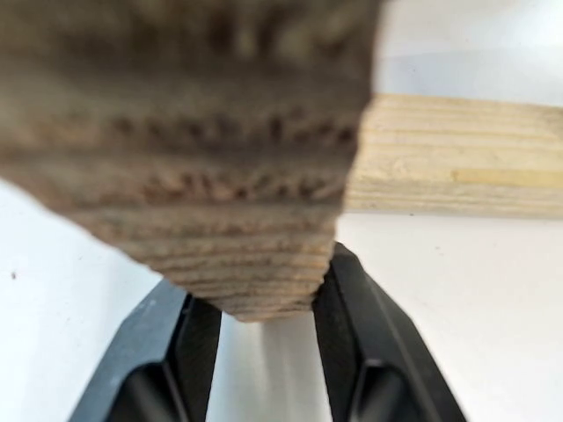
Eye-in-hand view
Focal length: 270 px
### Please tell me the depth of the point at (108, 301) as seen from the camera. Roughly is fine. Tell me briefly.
Looks like 98 mm.

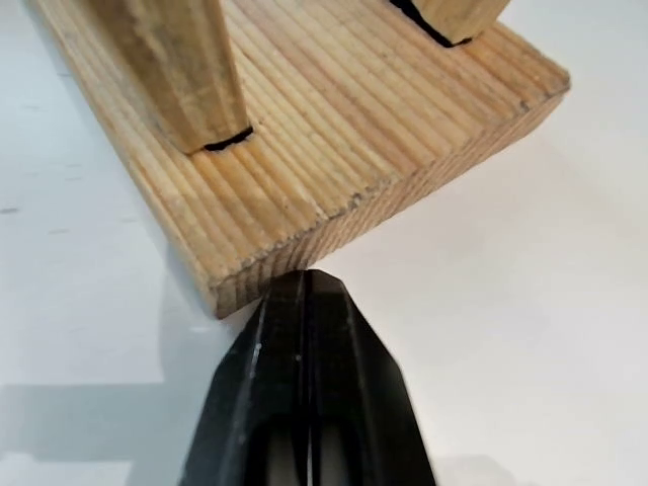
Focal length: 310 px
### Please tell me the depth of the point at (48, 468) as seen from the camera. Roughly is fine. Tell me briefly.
Looks like 73 mm.

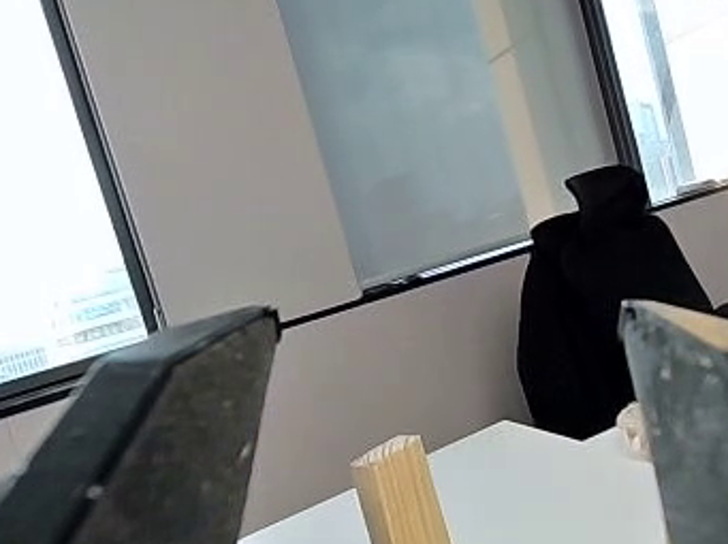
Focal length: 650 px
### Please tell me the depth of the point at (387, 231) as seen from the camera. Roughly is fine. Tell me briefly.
Looks like 1782 mm.

